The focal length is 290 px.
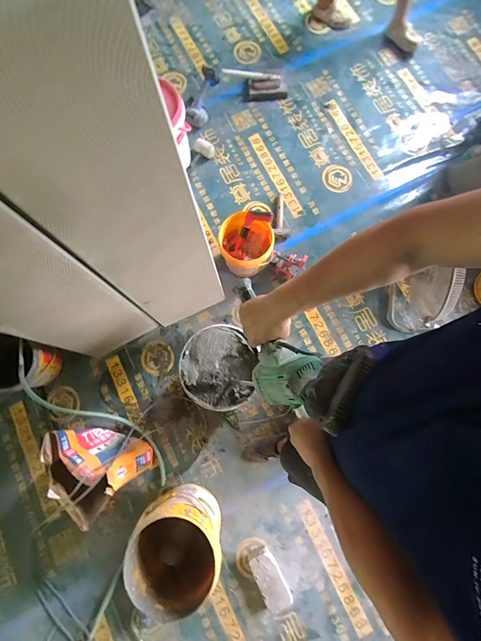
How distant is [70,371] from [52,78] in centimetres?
126.7

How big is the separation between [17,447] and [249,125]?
1.97 metres

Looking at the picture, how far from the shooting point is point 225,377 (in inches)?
43.02

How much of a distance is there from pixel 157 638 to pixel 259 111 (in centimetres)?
253.4

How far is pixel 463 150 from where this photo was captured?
161.2 cm

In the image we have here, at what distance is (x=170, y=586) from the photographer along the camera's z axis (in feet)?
3.38

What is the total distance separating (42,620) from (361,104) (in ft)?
9.50

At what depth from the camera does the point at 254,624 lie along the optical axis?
1.20 m

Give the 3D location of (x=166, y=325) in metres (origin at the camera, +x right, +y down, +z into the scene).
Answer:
(-0.362, 0.026, 1.423)

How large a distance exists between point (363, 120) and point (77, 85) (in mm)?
1667

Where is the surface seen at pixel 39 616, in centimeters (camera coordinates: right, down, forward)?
(-83.5, 122.8, 121.0)

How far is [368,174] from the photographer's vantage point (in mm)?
1601

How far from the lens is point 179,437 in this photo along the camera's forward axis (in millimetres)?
1358

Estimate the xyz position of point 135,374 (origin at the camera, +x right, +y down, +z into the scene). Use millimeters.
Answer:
(-505, 262, 1406)

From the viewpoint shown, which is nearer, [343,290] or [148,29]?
[343,290]

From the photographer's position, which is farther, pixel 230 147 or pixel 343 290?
pixel 230 147

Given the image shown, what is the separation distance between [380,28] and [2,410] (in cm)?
280.3

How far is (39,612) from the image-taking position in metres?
1.22

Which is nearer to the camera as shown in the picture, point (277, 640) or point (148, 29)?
point (277, 640)

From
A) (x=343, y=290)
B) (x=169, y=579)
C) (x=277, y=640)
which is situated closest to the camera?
(x=343, y=290)

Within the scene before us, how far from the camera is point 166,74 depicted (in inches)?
60.77

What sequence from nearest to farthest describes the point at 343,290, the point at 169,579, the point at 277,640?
the point at 343,290, the point at 169,579, the point at 277,640

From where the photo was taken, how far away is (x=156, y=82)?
474mm
